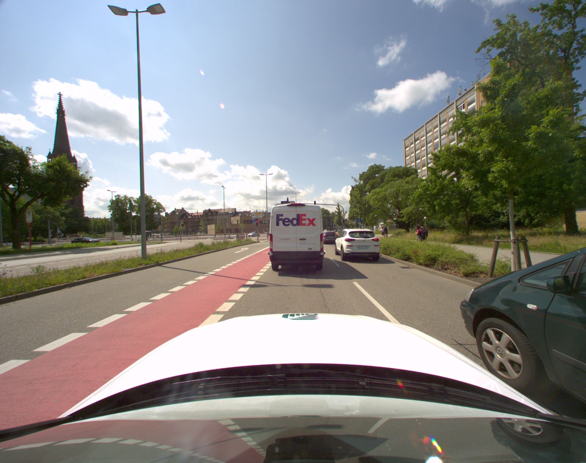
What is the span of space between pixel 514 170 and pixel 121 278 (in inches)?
465

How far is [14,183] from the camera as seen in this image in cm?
2082

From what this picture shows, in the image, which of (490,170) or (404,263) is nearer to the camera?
(490,170)

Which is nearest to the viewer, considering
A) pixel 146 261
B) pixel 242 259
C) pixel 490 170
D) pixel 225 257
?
pixel 490 170

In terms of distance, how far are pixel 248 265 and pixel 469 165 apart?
8.65m

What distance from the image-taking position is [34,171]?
21293 millimetres

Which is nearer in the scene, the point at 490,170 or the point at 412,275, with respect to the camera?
the point at 490,170

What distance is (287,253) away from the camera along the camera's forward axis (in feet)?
25.5

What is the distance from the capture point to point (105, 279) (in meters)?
7.10

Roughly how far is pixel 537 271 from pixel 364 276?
565 centimetres

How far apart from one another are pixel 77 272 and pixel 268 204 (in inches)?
1081

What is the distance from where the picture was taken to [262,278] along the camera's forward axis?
283 inches

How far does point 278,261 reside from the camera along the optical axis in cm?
769

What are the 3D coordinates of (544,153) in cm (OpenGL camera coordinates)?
(605, 184, -536)

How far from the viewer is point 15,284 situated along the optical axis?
222 inches

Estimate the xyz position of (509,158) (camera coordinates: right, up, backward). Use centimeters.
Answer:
(592, 199, -613)

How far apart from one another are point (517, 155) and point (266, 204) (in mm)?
38647

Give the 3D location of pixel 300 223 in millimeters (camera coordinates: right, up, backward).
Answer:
(125, 250, -7763)

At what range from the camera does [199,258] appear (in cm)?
1272

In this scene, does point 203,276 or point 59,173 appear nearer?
point 203,276

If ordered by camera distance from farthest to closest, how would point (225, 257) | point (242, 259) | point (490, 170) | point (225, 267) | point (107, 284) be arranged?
point (225, 257), point (242, 259), point (225, 267), point (107, 284), point (490, 170)

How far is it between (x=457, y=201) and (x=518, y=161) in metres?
12.1

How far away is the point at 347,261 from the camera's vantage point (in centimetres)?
1078
